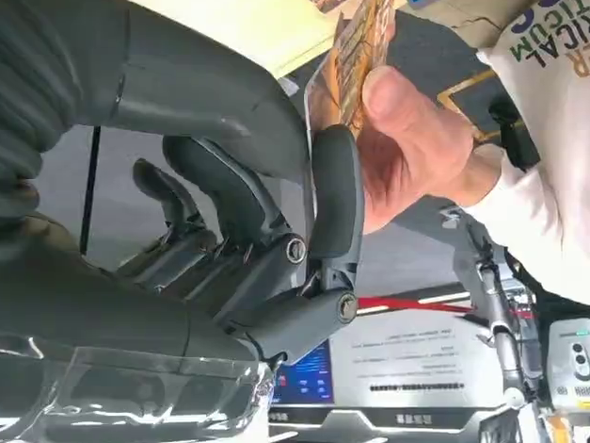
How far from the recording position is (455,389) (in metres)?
6.454

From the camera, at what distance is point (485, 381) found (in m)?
6.205

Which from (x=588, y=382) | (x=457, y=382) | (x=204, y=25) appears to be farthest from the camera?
(x=457, y=382)

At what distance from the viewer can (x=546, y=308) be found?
1.582 m

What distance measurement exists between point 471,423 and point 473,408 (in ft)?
0.748

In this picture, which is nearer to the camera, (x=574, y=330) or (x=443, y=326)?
(x=574, y=330)

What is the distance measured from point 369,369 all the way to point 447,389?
1.431 meters

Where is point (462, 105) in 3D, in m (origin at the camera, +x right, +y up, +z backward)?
(0.857, 0.594, -2.027)

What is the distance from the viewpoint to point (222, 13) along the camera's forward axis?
47.8 centimetres

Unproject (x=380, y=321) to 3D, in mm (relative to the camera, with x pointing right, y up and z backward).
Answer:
(1580, -1843, -7382)

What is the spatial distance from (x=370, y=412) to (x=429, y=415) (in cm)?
110.1

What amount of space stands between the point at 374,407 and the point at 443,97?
261.02 inches

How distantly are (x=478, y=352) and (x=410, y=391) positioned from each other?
138.0 centimetres

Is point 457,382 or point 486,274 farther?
point 457,382

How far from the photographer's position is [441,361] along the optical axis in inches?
261.57

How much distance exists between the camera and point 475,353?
6.343 meters

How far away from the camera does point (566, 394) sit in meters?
1.445

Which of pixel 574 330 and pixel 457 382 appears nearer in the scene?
pixel 574 330

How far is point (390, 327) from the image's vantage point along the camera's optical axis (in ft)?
23.834

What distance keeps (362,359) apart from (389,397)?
793 millimetres

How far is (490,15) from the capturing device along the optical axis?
695 mm

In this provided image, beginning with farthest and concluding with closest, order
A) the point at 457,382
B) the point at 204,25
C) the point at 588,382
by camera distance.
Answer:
the point at 457,382 → the point at 588,382 → the point at 204,25

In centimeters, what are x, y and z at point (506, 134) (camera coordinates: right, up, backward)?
(108.5, 44.6, -201.4)
